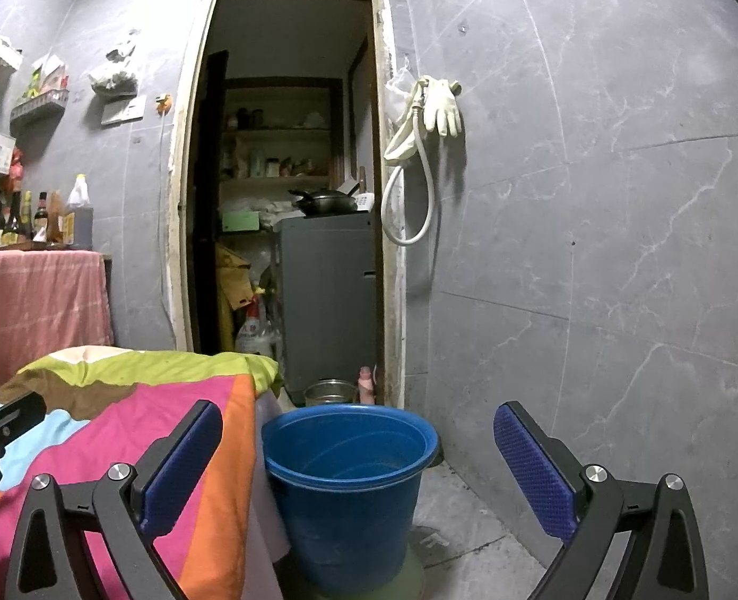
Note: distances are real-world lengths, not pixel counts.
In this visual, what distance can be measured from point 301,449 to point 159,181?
2.897ft

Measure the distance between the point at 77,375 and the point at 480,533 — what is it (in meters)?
0.965

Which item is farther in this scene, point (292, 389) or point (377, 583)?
point (292, 389)

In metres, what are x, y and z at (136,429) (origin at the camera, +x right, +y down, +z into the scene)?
(-0.254, 0.142, 0.270)

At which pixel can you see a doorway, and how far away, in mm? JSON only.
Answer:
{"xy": [282, 177], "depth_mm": 2123}

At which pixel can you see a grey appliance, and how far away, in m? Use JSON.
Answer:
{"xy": [330, 299], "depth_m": 1.399}

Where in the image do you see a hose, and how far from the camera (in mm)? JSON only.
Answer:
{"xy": [431, 193], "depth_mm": 942}

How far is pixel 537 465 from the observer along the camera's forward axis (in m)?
0.078

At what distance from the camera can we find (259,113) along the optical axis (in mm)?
2007

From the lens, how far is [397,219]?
3.459 feet

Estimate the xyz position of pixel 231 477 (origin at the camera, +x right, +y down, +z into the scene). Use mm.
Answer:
(-129, 168, 256)

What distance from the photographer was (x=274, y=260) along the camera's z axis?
156.9 centimetres

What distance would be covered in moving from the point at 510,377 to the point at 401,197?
65.9 cm

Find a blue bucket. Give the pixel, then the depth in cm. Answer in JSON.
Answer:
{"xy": [348, 490], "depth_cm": 32.1}

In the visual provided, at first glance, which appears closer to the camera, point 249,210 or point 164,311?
point 164,311

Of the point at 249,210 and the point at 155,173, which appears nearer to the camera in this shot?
the point at 155,173

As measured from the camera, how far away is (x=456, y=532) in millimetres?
656

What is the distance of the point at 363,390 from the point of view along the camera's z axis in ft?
4.185

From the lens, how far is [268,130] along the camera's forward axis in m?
2.032

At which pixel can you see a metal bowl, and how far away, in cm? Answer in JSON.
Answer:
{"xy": [327, 392], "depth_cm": 135.4}

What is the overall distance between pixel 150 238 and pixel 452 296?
952mm

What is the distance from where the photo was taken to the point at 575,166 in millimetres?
475
